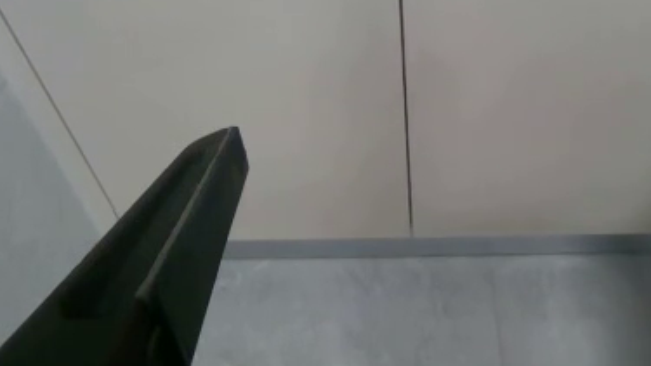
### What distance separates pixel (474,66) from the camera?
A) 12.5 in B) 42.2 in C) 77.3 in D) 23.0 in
D)

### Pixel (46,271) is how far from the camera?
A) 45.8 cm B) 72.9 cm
B)

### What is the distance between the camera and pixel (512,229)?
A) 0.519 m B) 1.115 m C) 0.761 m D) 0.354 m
C)

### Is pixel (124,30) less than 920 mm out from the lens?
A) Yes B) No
A)

